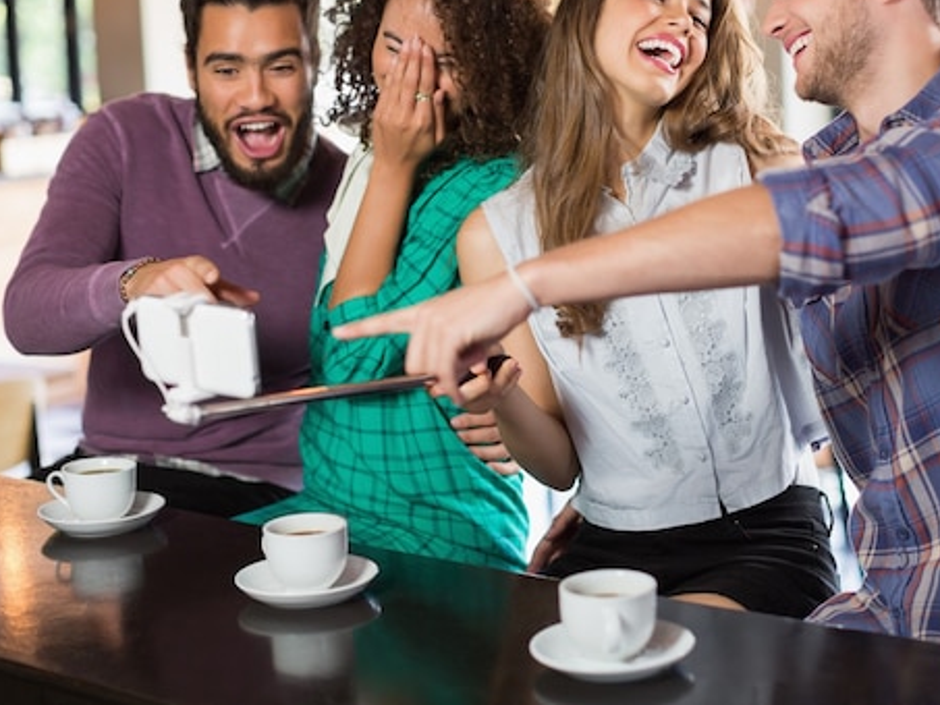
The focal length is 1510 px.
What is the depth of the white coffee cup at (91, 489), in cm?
195.1
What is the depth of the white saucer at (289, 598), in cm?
165.2
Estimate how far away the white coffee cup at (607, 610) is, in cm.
138.1
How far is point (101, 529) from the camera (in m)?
1.95
